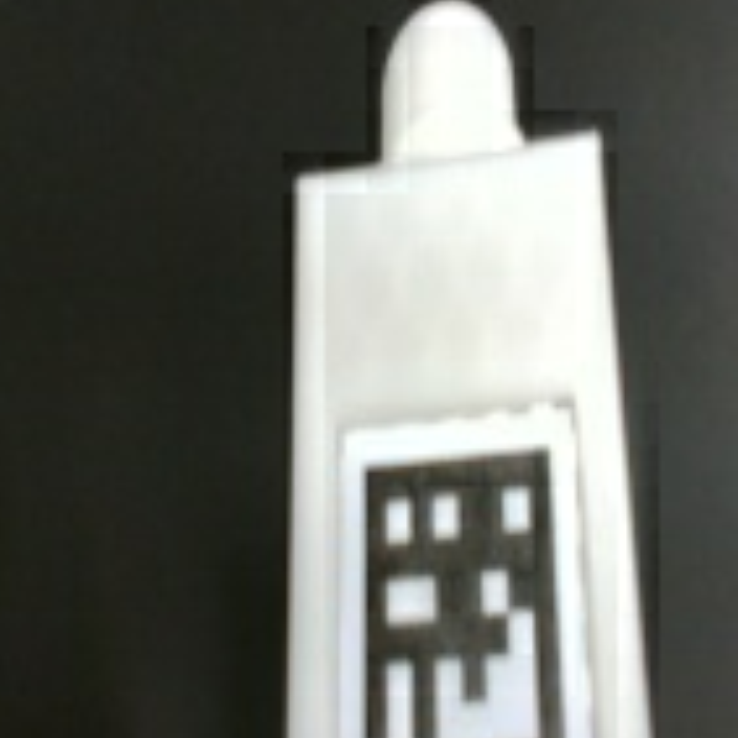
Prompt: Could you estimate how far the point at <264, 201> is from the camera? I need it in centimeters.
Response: In camera coordinates, the point at <264, 201> has a depth of 14.0 cm.

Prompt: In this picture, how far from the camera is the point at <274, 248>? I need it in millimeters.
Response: From the lens, the point at <274, 248> is about 137 mm away.

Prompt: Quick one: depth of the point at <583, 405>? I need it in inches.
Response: The estimated depth of the point at <583, 405> from the camera is 3.3 in.

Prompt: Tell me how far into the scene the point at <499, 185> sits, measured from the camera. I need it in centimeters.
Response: Looking through the camera, the point at <499, 185> is about 9.1 cm away.

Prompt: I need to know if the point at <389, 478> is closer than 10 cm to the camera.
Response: Yes.

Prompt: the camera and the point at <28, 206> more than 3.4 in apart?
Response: Yes.

